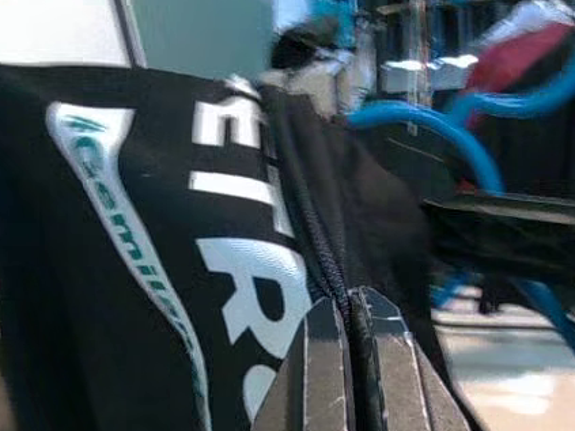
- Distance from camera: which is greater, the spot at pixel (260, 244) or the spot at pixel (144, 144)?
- The spot at pixel (144, 144).
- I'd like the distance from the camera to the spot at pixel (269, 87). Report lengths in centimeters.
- It's about 15.2 centimetres away.
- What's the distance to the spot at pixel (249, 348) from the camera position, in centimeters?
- Roughly 12.7 centimetres.
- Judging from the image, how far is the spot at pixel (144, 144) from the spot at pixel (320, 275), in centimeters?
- Close to 6.4 centimetres.
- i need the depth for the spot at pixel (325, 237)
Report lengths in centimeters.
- I'd estimate 11.7 centimetres.
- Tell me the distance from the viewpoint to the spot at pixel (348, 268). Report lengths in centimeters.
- The camera is 11.1 centimetres from the spot at pixel (348, 268).
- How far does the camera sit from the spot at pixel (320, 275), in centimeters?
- That's 11.3 centimetres.
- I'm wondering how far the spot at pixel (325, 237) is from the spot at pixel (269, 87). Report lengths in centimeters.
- approx 5.4 centimetres
